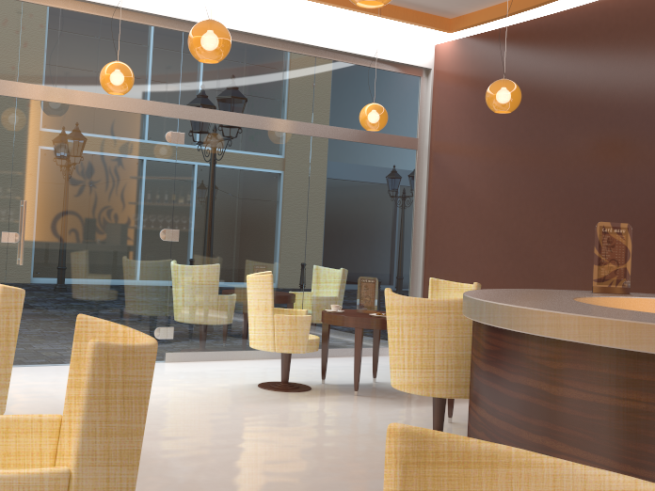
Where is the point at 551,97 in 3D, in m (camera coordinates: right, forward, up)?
(2.30, 8.70, 1.52)

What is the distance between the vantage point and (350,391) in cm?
748

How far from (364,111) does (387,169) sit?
5.03 ft

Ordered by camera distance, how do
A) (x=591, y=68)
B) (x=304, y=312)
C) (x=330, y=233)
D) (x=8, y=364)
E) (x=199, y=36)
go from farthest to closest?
(x=330, y=233) → (x=591, y=68) → (x=304, y=312) → (x=199, y=36) → (x=8, y=364)

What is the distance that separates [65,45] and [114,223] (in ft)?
5.80

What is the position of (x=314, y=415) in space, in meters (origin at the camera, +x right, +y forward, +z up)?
(-0.10, 6.36, -1.28)

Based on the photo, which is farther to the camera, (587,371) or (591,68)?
(591,68)

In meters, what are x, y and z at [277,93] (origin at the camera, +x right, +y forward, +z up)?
(-0.55, 9.10, 1.67)

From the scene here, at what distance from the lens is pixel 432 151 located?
10218 mm

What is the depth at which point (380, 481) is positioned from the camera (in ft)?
15.5

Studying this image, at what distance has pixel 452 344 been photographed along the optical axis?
5.43 m

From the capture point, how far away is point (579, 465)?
1.33 m

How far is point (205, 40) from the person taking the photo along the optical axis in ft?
17.9

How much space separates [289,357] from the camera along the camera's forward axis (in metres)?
7.45

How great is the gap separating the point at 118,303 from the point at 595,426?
234 inches

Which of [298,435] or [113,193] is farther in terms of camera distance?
[113,193]

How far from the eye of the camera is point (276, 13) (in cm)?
896

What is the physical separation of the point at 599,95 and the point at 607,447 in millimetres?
5826

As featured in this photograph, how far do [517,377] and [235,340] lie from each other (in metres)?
5.80

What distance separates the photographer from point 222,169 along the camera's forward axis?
8753 millimetres

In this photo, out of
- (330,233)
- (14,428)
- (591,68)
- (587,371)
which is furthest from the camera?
(330,233)

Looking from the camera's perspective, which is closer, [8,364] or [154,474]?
[8,364]

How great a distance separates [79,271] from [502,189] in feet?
15.0
